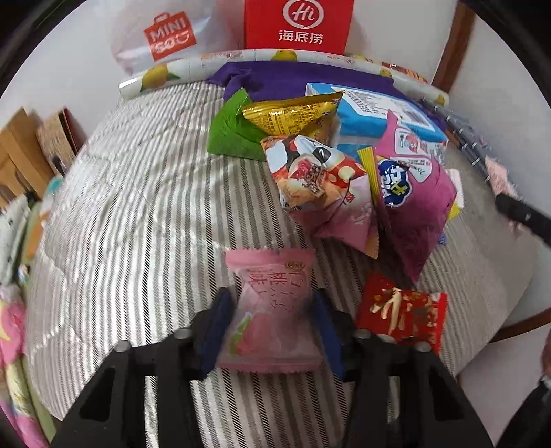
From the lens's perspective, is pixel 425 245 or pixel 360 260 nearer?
pixel 425 245

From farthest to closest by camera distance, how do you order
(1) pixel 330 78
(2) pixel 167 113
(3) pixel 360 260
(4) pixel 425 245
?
(1) pixel 330 78
(2) pixel 167 113
(3) pixel 360 260
(4) pixel 425 245

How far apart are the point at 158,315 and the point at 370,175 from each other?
155 millimetres

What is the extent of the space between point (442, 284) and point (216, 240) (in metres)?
0.19

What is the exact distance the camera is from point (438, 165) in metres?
0.09

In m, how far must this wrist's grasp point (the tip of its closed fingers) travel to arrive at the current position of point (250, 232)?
0.04

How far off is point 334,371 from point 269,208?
11.9cm

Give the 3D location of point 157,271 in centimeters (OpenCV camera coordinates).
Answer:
(-7.7, 2.2, 12.7)

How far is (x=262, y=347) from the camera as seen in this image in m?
0.10

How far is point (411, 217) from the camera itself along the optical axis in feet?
0.35

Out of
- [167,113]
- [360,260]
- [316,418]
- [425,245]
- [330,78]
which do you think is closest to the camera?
[316,418]

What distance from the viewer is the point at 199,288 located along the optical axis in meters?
0.12

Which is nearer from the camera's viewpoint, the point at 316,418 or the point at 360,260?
the point at 316,418

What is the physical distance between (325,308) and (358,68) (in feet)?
1.59

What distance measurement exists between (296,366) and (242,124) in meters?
0.17

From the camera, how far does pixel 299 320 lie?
0.354ft

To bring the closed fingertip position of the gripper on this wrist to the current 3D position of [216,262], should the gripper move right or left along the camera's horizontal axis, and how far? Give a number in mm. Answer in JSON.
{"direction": "left", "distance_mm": 36}

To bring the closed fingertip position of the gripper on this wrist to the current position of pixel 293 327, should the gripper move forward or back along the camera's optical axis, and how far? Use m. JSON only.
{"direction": "back", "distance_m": 0.025}

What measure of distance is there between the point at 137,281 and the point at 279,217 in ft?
0.37

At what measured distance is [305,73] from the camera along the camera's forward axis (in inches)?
12.28

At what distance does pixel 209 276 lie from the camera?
12.9 centimetres

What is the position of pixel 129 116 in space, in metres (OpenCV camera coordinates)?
(-0.233, -0.200, 0.243)

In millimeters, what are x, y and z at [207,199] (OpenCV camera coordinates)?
(-50, -31, 159)

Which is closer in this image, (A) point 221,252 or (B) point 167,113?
(A) point 221,252

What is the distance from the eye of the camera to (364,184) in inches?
4.36

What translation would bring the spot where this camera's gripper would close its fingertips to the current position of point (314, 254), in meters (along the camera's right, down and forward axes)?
(0.029, -0.024, 0.011)

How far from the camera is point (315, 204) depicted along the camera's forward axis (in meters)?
0.11
